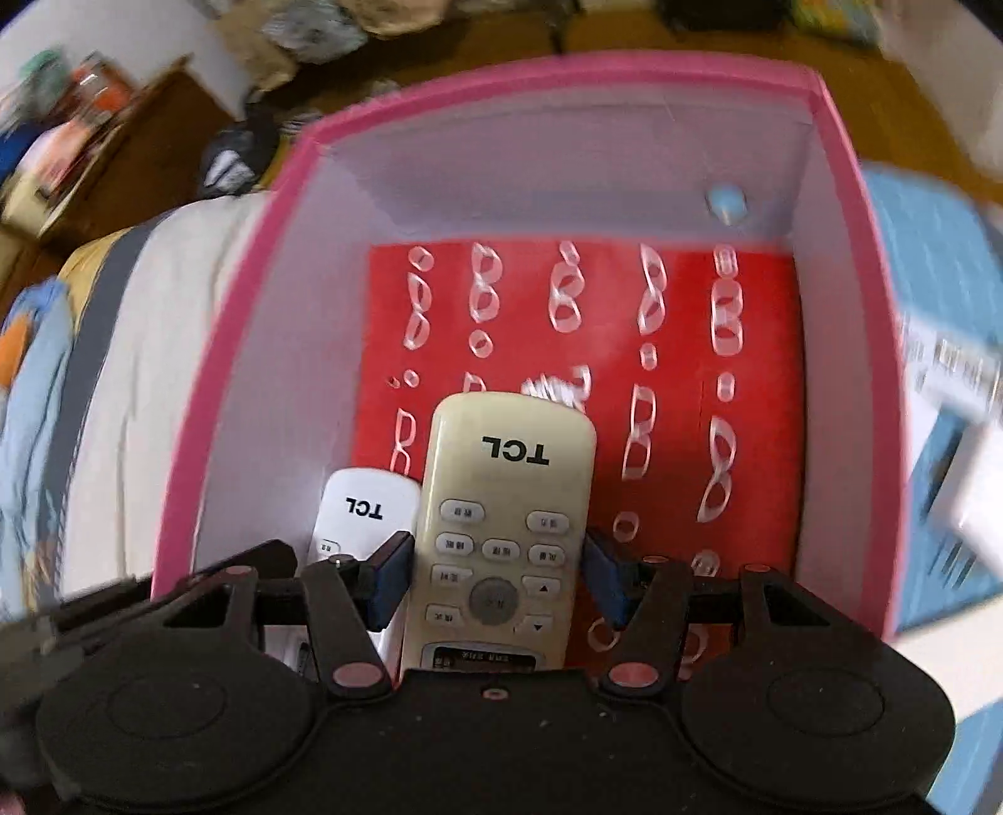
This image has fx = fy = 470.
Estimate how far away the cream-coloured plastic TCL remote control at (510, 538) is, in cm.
12.9
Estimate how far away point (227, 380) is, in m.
0.150
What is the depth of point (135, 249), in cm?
41.4
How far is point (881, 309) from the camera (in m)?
0.077
